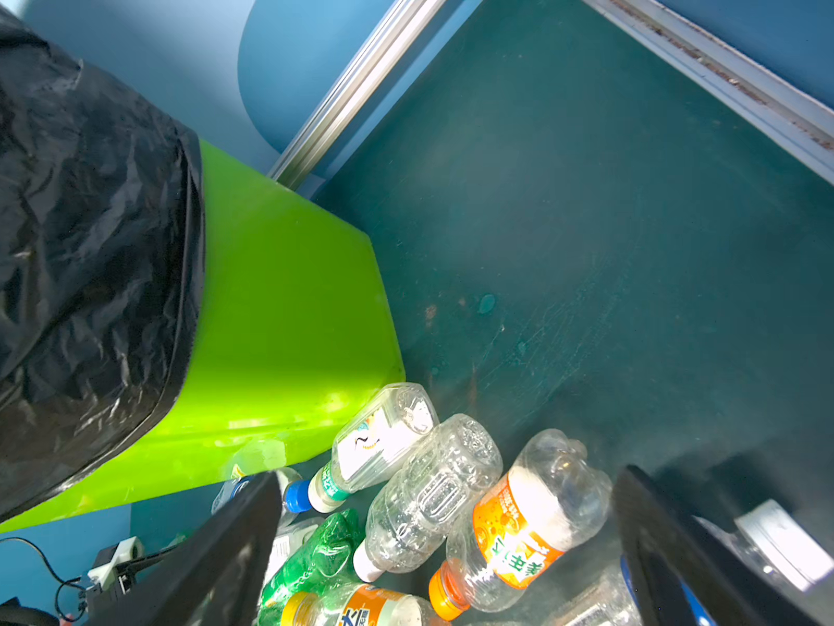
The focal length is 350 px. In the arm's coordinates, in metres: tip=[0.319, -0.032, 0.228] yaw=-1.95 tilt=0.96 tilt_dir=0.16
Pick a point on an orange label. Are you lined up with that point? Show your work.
Orange label: at (518, 553)
Where the gripper would land if it went straight down: (599, 436)
Gap right in the picture ~ -0.047 m
Gap up in the picture ~ -0.065 m
Picture right, in the arm's axes = (cos(yaw), sin(yaw)) = (cos(-1.95), sin(-1.95)) = (-0.370, -0.929)
Picture up, in the arm's axes = (-sin(yaw), cos(yaw)) = (0.929, -0.370)
Move = gap right * picture right + gap up * picture up = -0.047 * (-0.370, -0.929) + (-0.065) * (0.929, -0.370) = (-0.043, 0.068) m
Target = tip + move = (0.319, -0.032) + (-0.043, 0.068) = (0.276, 0.036) m
Length of the move = sqrt((-0.043)**2 + 0.068**2) = 0.080 m
Lined up (within 0.02 m)? 0.080 >= 0.02, so no
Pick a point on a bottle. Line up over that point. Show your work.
Bottle: at (449, 472)
Where the gripper would land if it went straight down: (599, 436)
Gap right in the picture ~ -0.098 m
Gap up in the picture ~ -0.025 m
Picture right, in the arm's axes = (cos(yaw), sin(yaw)) = (cos(-1.95), sin(-1.95)) = (-0.370, -0.929)
Picture up, in the arm's axes = (-sin(yaw), cos(yaw)) = (0.929, -0.370)
Move = gap right * picture right + gap up * picture up = -0.098 * (-0.370, -0.929) + (-0.025) * (0.929, -0.370) = (0.013, 0.100) m
Target = tip + move = (0.319, -0.032) + (0.013, 0.100) = (0.332, 0.068) m
Length of the move = sqrt(0.013**2 + 0.100**2) = 0.101 m
Lined up already (within 0.02 m)? 0.101 >= 0.02, so no
